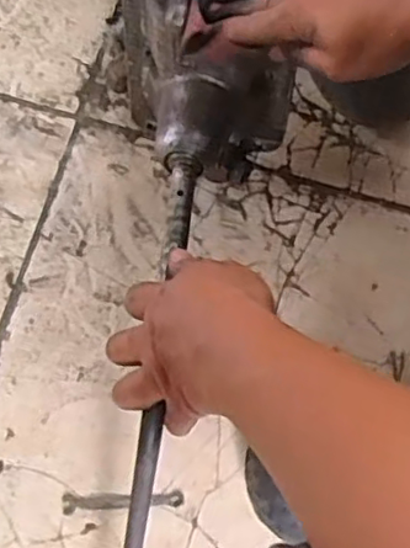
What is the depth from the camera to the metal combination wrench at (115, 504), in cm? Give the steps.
Edge pixels: (61, 504), (184, 500)
Real span across the line of sight ~ 10.0 cm
Span in pixels = sqrt((184 - 61)**2 + (504 - 500)**2) = 123 px
Focal length ~ 720 px
Depth = focal length * real span / span in pixels = 720 * 10.0 / 123 = 58.5 cm
